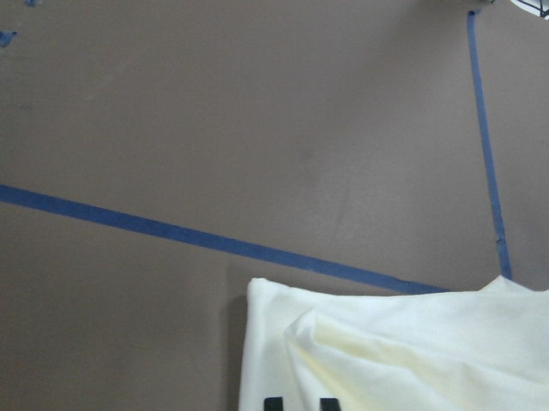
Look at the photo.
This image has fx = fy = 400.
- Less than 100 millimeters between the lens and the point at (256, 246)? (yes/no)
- no
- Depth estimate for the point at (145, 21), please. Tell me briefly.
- Around 309 millimeters.
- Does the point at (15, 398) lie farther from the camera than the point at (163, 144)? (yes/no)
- no
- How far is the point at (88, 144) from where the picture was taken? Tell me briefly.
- About 255 millimeters from the camera.
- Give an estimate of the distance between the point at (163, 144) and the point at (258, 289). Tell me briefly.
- ~117 millimeters
